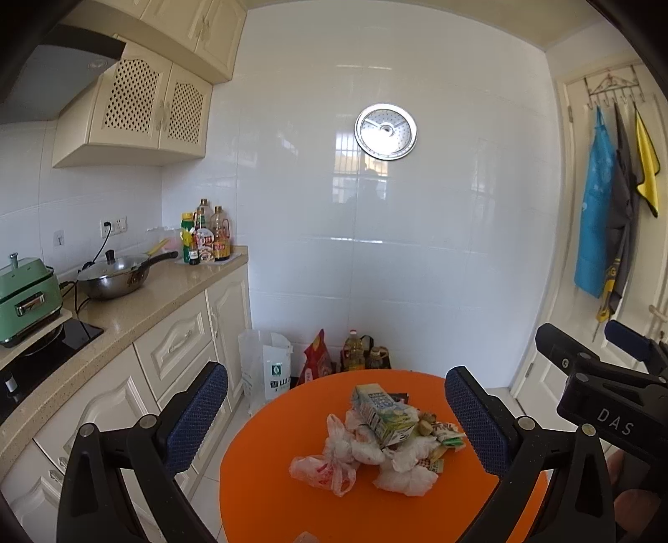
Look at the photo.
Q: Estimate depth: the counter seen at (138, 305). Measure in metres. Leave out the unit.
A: 0.69
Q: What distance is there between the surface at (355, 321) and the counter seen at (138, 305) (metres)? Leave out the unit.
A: 1.14
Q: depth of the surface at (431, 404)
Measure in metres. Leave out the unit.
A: 0.54
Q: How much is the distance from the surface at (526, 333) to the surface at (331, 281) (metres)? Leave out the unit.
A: 1.37
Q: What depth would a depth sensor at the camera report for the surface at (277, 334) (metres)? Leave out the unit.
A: 1.34
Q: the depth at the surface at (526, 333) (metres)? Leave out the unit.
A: 1.39
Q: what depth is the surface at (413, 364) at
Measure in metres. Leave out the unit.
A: 1.57
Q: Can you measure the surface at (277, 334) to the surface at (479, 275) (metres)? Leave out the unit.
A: 1.19
